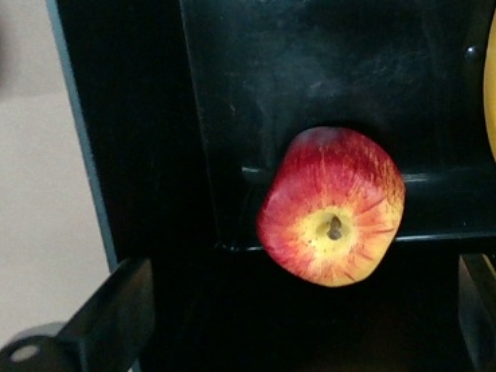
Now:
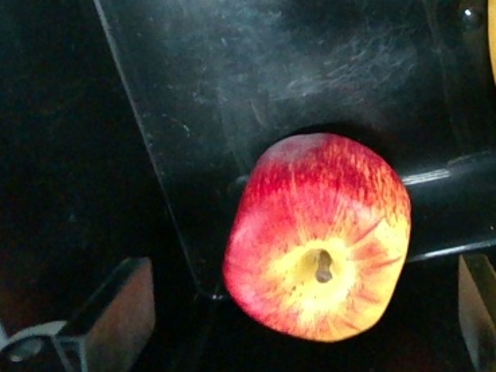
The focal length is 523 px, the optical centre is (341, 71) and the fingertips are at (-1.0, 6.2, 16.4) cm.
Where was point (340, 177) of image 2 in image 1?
[357, 162]
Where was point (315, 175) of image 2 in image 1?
[339, 158]
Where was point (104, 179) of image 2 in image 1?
[172, 138]
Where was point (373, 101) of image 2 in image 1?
[384, 108]
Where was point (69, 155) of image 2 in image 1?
[155, 116]
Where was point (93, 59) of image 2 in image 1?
[174, 43]
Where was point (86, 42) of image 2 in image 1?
[172, 29]
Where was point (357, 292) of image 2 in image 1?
[358, 250]
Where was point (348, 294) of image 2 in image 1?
[351, 251]
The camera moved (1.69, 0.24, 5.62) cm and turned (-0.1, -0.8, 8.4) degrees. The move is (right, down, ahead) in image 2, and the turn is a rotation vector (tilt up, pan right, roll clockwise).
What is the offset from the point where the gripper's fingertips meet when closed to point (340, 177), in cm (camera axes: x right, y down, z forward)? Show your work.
Same point in image 1: (357, 162)
Lens distortion: small
With the camera's turn undone = (357, 162) rotated by (0.1, 0.8, -8.4) degrees = (377, 157)
Parallax in x = 377 - 340 = 37 px
Pixels from centre = 377 - 341 = 36 px
Depth = (focal length · move right - pixels from centre · move ahead) / parallax = (523 · 1.69 - 36 · 5.62) / 37 = (883.87 - 202.32) / 37 = 681.55 / 37 = 18.4 cm
Right of the camera = (x - centre x) · depth / focal length = (340 - 341) · 18.4 / 523 = 0.0 cm
Down from the camera = (y - centre y) · depth / focal length = (177 - 71) · 18.4 / 523 = 3.7 cm
From the fingertips = (right, down, depth) - fingertips = (0.0, 3.7, 18.4) - (-1.0, 6.2, 16.4) = (1.0, -2.5, 2.0) cm
If I closed now, would that point be between the fingertips? no
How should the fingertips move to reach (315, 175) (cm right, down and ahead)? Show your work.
Same point in image 1: (339, 158)
Lens distortion: small
With the camera's turn undone = (339, 158) rotated by (0.1, 0.8, -8.4) degrees = (359, 156)
Parallax in x = 359 - 315 = 44 px
Pixels from centre = 359 - 341 = 18 px
Depth = (focal length · move right - pixels from centre · move ahead) / parallax = (523 · 1.69 - 18 · 5.62) / 44 = (883.87 - 101.16) / 44 = 782.71 / 44 = 17.8 cm
Right of the camera = (x - centre x) · depth / focal length = (315 - 341) · 17.8 / 523 = -0.9 cm
Down from the camera = (y - centre y) · depth / focal length = (175 - 71) · 17.8 / 523 = 3.5 cm
From the fingertips = (right, down, depth) - fingertips = (-0.9, 3.5, 17.8) - (-1.0, 6.2, 16.4) = (0.1, -2.7, 1.4) cm
If I closed now, would that point be between the fingertips? no
